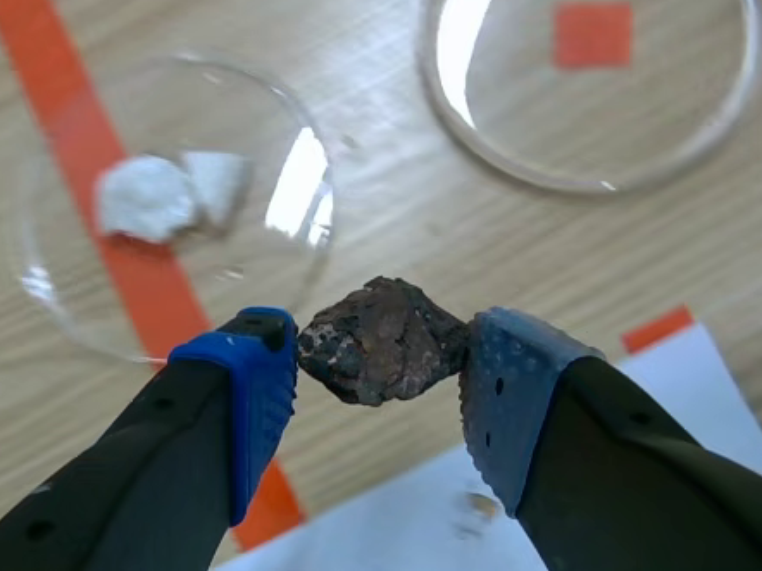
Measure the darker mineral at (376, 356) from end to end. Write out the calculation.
Real size ~ 2.8 cm
Opposite edges: (343, 399), (424, 296)
Size in the image = sqrt((424 - 343)**2 + (399 - 296)**2) = 131 px
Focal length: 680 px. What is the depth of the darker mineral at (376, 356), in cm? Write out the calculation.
Depth = focal length * real size / size in the image = 680 * 2.8 / 131 = 14.5 cm
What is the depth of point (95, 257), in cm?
19.5
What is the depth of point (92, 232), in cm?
19.6
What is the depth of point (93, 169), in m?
0.199
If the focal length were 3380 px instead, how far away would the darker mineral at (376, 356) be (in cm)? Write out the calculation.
Depth = focal length * real size / size in the image = 3380 * 2.8 / 131 = 72.2 cm
